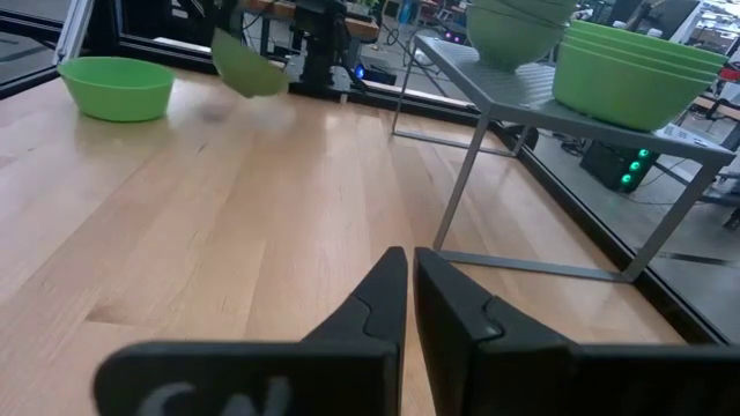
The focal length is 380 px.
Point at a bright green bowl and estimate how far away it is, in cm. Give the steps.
Position in the image: (507, 51)
Opposite edges: (468, 32), (546, 52)
Size in pixels = sqrt((546 - 468)**2 + (52 - 32)**2) = 81 px
Real size ~ 9.4 cm
Distance from the camera = focal length * real size / size in pixels = 380 * 9.4 / 81 = 44.1 cm
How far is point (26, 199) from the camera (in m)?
0.317
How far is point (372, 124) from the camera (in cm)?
67.2
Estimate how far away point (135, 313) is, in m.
0.250
